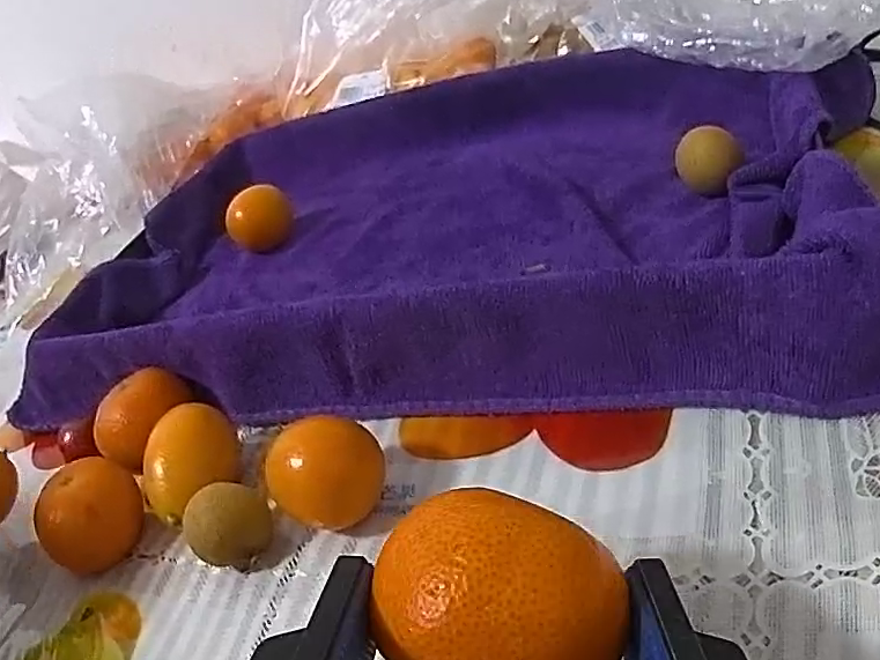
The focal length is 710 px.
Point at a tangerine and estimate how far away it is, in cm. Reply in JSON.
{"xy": [497, 606], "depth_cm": 9.9}
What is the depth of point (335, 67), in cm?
46.7
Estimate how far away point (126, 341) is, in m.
0.25
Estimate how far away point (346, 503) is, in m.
0.18
